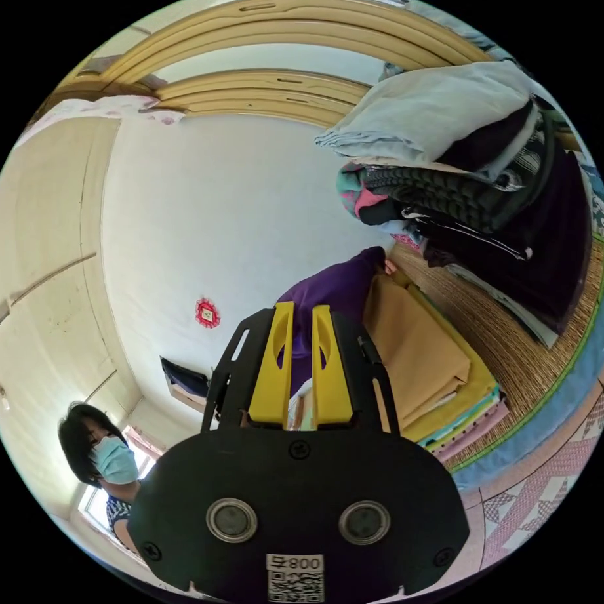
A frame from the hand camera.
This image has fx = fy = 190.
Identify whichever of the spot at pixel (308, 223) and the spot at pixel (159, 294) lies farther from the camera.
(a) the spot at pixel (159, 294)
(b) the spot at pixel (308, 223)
(a)
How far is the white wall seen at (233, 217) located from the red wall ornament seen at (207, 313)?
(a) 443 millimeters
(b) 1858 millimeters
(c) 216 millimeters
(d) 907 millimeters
(d)
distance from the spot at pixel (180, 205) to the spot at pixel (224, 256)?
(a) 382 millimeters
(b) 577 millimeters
(b)
